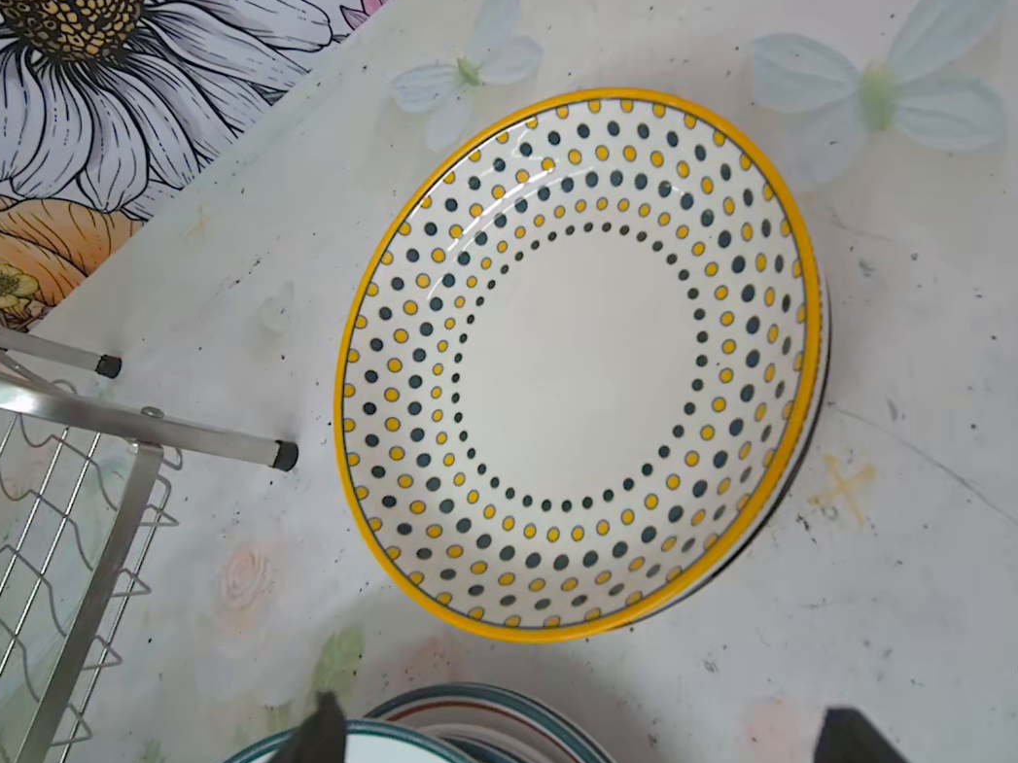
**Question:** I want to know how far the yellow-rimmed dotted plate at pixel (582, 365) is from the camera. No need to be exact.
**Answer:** Estimated at 0.29 meters.

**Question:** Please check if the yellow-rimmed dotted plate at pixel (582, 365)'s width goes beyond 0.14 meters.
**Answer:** Yes

